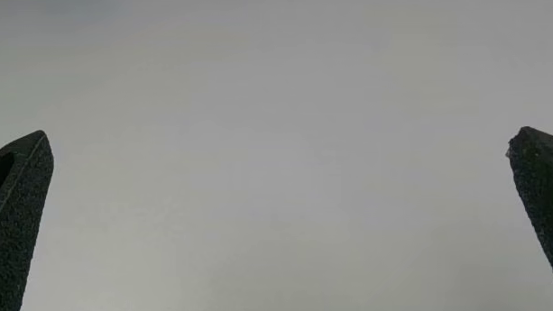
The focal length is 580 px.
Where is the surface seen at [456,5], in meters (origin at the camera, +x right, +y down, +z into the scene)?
(0.125, -0.104, 0.413)

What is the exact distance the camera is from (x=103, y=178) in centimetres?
31.1

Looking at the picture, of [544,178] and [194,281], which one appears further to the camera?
[194,281]

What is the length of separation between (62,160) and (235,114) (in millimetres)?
102

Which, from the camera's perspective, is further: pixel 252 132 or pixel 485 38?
pixel 485 38

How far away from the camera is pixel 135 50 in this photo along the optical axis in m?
0.409

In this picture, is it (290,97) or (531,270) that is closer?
(531,270)

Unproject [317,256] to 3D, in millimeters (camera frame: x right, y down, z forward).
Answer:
(18, 45, 261)

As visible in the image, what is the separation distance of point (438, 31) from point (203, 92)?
0.161 metres

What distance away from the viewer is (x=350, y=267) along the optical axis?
0.837ft

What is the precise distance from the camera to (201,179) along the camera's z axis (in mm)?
304

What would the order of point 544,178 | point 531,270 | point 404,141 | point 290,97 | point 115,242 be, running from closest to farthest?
1. point 544,178
2. point 531,270
3. point 115,242
4. point 404,141
5. point 290,97

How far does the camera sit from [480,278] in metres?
0.246

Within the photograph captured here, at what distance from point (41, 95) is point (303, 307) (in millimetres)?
239

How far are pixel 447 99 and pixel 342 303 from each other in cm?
14.9

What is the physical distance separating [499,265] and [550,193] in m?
0.152

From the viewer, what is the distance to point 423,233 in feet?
0.872

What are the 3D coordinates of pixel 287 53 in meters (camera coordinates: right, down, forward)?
(0.007, -0.067, 0.387)

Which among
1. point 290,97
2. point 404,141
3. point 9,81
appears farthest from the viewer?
point 9,81

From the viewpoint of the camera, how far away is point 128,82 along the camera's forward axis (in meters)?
0.378

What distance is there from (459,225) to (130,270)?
151mm

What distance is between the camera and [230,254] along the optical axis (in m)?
0.265

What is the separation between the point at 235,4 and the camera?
444 mm
